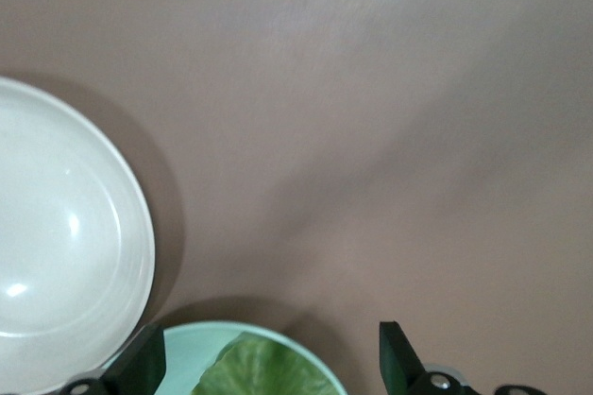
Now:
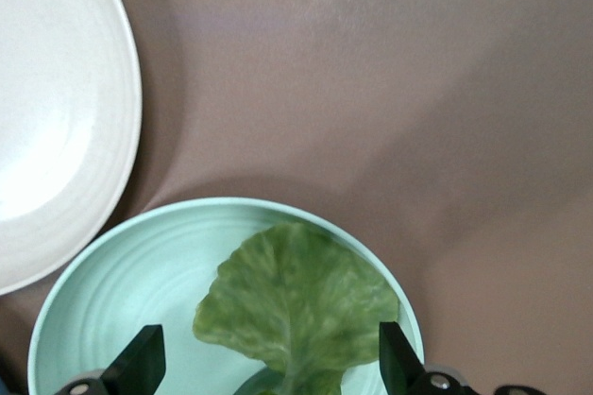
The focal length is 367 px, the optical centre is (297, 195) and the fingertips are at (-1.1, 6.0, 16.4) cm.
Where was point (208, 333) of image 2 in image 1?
out of view
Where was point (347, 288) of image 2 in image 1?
[301, 383]
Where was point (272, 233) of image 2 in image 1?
[245, 347]
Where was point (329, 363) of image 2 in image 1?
out of view
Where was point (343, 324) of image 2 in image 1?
out of view
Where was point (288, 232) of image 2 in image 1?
[257, 346]
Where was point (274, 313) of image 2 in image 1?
out of view
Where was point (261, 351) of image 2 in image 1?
out of view
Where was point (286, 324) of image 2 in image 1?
out of view
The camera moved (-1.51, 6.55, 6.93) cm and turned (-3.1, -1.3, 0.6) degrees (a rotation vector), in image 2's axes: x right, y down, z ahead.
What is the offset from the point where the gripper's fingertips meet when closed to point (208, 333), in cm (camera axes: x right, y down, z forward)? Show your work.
Same point in image 1: out of view, so can't triangulate
Estimated depth ≈ 17.8 cm
Right of the camera = (x - centre x) * depth / focal length = (208 - 297) * 17.8 / 367 = -4.3 cm
Down from the camera = (y - centre y) * depth / focal length = (333 - 195) * 17.8 / 367 = 6.7 cm
Offset = (right, down, depth) - fingertips = (-4.3, 6.7, 17.8) - (-1.1, 6.0, 16.4) = (-3.2, 0.7, 1.4) cm
Between the fingers? maybe
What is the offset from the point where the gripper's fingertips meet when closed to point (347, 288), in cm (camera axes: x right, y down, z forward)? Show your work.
Same point in image 1: (301, 383)
Lens distortion: small
Without the rotation = (301, 383) rotated by (3.1, 1.3, -0.6) degrees = (311, 359)
Parallax in y = 359 - 288 = 71 px
Pixels from centre = 359 - 195 = 164 px
Depth = (focal length * move down - pixels from centre * move ahead) / parallax = (367 * 6.55 - 164 * 6.93) / 71 = (2403.85 - 1136.52) / 71 = 1267.33 / 71 = 17.8 cm
Right of the camera = (x - centre x) * depth / focal length = (347 - 297) * 17.8 / 367 = 2.4 cm
Down from the camera = (y - centre y) * depth / focal length = (288 - 195) * 17.8 / 367 = 4.5 cm
Offset = (right, down, depth) - fingertips = (2.4, 4.5, 17.8) - (-1.1, 6.0, 16.4) = (3.5, -1.5, 1.4) cm
Between the fingers? maybe
